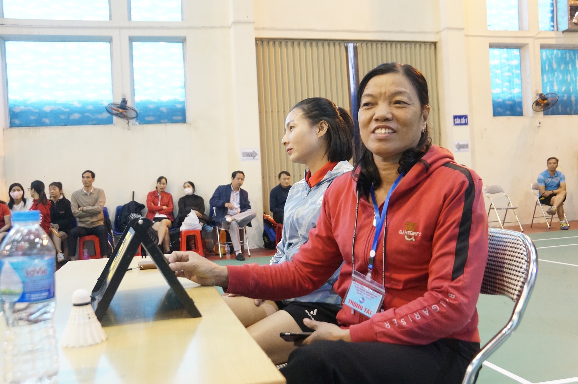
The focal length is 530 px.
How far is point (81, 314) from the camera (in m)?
0.74
